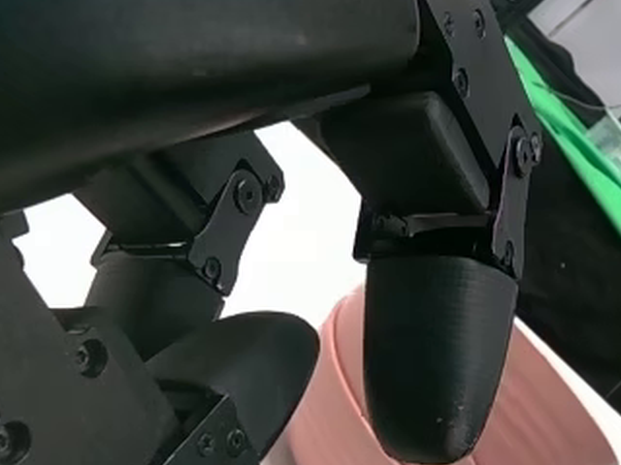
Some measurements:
> Any idea how far point (158, 256) is from point (342, 363) in centimeters? Digits only.
15.4
> Any idea how far point (491, 456) is from point (474, 353) in centimeters? Digits only.
15.2
> Any idea how far point (229, 450) is from point (43, 376) in centimeters? Digits only.
3.3
> Is point (575, 49) more distant from the camera than 470 cm?
No.
> Which is the far one, point (43, 376) or point (158, 256)?
point (158, 256)
> What depth does the camera see point (342, 363) at in centimeters? Digits only.
28.5
> Next: depth of point (491, 456) minus depth of point (229, 450). [centimeters] Digits only.
15.9
